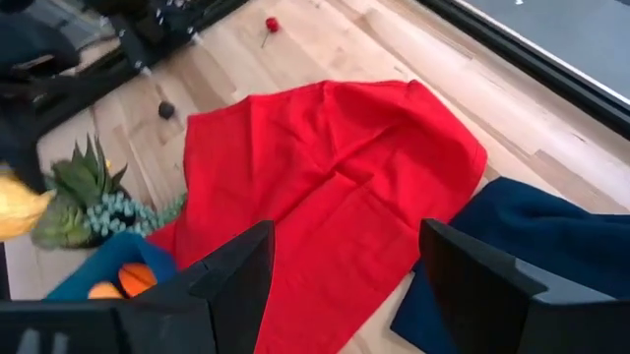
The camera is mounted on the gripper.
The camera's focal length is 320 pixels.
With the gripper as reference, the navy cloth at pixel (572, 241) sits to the right.
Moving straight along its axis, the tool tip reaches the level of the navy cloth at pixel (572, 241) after 6.2 inches.
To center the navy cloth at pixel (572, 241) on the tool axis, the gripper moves 8.7 inches to the right and 4.0 inches down.
